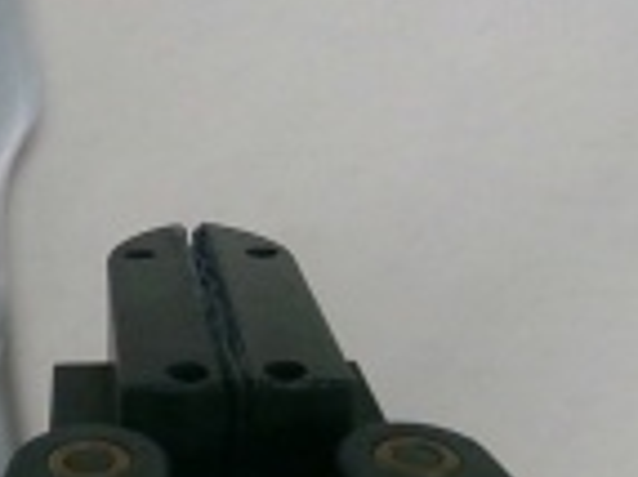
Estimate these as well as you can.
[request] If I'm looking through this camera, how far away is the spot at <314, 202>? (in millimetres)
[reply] Maybe 160 millimetres.
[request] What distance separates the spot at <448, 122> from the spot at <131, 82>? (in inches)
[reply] They're about 2 inches apart.
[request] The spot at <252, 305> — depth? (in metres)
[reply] The spot at <252, 305> sits about 0.09 metres away.
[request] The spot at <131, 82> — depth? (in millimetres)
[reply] It's roughly 146 millimetres from the lens.
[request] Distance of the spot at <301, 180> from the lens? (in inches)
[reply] It's 6 inches away.
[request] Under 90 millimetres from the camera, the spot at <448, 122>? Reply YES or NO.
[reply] NO
